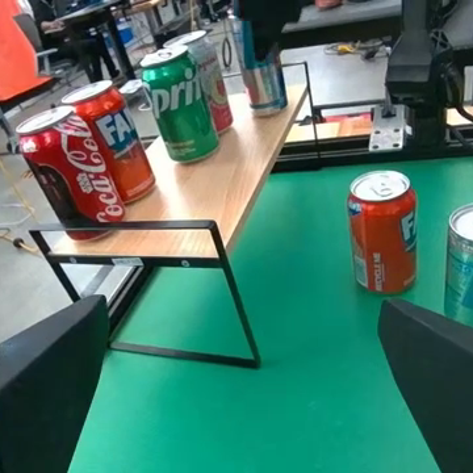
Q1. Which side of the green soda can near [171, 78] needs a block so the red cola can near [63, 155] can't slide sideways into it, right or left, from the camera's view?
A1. left

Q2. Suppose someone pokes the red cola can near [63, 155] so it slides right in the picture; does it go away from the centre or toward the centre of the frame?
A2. toward the centre

